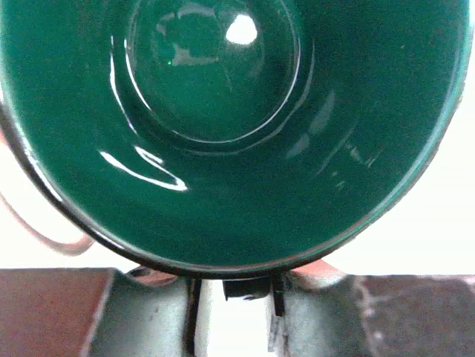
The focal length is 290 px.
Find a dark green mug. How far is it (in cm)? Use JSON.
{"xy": [220, 137], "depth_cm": 15.0}
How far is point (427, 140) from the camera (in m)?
0.079
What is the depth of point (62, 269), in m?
0.035
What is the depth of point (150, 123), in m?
0.141
